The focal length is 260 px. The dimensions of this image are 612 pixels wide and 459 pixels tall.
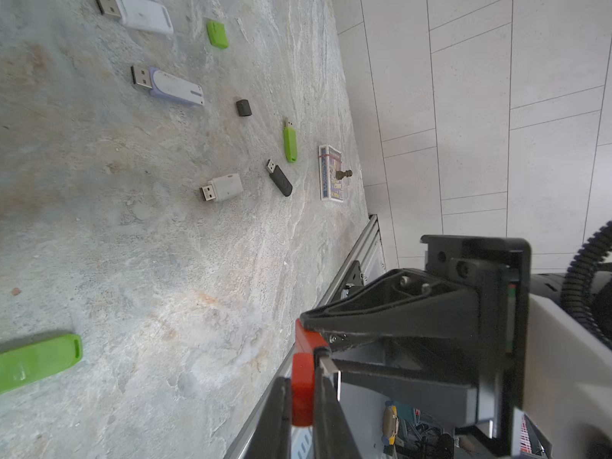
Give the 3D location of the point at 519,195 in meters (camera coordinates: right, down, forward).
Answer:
(0.474, -0.070, 0.573)

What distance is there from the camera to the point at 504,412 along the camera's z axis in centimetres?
11.7

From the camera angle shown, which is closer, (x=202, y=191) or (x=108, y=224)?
(x=108, y=224)

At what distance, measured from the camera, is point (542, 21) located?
0.463m

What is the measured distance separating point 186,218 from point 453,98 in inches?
23.12

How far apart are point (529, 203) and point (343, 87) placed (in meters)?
0.475

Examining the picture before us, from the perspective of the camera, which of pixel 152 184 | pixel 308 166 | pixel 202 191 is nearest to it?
pixel 152 184

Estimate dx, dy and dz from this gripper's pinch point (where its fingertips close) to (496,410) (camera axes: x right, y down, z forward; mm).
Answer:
(89, 24, 23)

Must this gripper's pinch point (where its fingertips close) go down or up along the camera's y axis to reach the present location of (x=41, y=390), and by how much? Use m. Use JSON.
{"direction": "down", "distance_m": 0.027}

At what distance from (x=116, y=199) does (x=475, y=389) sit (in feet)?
0.754

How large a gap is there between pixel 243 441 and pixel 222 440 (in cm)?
2.9

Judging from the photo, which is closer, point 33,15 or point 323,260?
point 33,15

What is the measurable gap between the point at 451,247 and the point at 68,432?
23.8cm

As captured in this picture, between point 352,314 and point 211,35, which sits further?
point 211,35

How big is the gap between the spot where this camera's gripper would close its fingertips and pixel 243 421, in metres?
0.219

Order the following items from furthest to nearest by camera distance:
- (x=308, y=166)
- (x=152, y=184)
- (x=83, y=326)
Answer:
(x=308, y=166), (x=152, y=184), (x=83, y=326)

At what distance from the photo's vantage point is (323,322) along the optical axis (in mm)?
125

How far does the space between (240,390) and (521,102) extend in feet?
2.214

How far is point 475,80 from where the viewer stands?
1.731 ft

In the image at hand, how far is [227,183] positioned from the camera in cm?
25.5

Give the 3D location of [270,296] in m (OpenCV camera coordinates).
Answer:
(-0.043, 0.076, 0.305)

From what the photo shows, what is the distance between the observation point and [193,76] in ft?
0.768

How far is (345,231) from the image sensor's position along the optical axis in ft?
1.706

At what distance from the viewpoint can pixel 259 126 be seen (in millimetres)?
309

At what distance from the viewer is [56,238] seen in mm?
146

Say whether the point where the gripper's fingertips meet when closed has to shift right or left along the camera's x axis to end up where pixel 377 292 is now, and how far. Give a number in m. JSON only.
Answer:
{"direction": "right", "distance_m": 0.044}

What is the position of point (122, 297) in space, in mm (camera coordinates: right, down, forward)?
(-124, 43, 172)
